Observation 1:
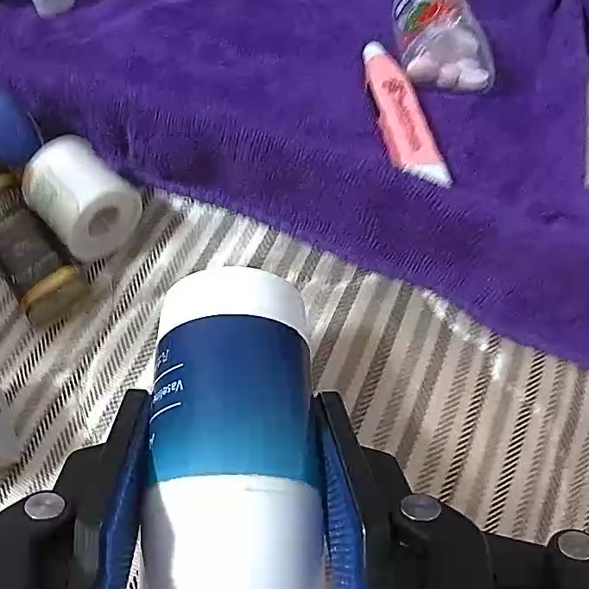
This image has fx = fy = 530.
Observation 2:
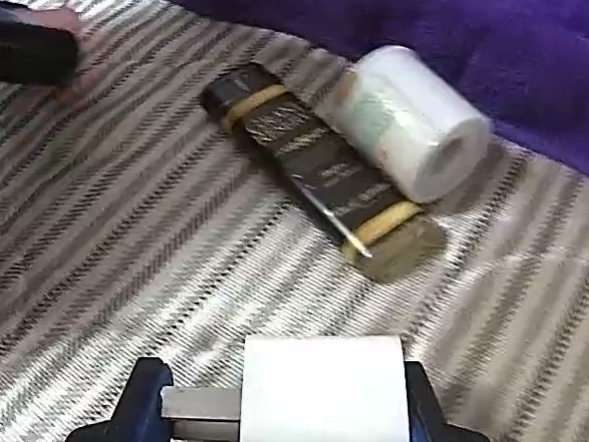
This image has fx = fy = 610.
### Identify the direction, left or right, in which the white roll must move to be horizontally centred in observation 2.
left

